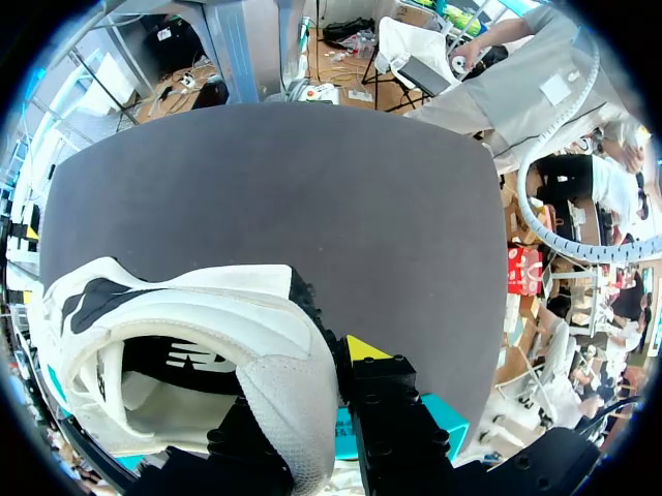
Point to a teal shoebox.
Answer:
[443, 426]

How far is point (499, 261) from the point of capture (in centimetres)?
43.3

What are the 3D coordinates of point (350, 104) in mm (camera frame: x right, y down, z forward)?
(144, -1017, 1247)

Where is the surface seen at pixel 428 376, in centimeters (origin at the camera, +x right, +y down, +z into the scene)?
(21.6, 26.8, 38.4)

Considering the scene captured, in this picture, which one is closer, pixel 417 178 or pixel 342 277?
pixel 342 277

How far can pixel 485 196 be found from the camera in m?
0.44

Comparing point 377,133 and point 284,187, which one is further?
point 377,133

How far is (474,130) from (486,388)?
85.5 cm

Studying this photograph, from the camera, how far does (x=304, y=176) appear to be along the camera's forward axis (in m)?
0.39

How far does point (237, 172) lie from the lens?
372 millimetres

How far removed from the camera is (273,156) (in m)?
0.38

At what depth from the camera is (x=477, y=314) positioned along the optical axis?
1.350 feet

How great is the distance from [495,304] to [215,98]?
4.751 feet

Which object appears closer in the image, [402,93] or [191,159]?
[191,159]

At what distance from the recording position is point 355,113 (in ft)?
1.36

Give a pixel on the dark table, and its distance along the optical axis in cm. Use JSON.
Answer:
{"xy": [310, 196], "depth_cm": 38.5}

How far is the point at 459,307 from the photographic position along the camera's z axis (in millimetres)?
406

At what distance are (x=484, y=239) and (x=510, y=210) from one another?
1214 millimetres

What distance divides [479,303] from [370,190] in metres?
0.36

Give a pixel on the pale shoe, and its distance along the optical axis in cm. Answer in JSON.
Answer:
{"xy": [197, 331], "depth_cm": 5.9}
